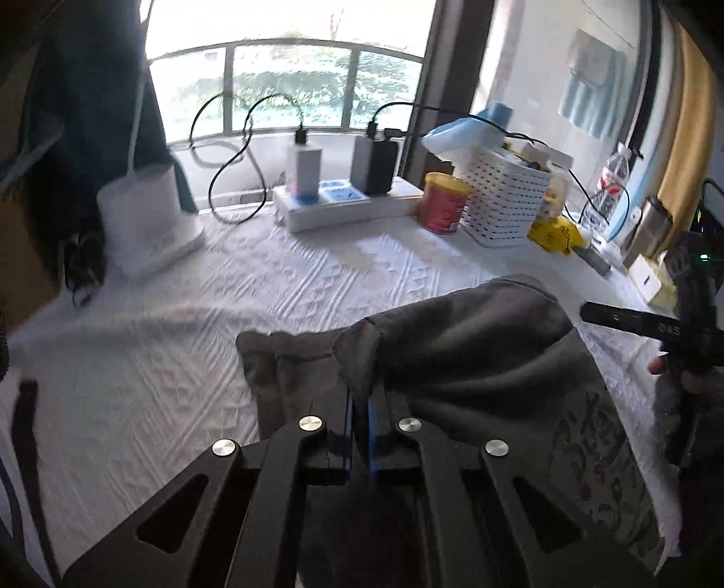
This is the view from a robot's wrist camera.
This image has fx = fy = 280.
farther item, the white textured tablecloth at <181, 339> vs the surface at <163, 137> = surface at <163, 137>
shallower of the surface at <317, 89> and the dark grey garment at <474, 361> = dark grey garment at <474, 361>
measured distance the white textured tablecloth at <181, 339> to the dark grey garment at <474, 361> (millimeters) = 195
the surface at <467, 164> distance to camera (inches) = 12.0
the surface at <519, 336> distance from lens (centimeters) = 17.1
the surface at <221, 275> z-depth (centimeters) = 21.9
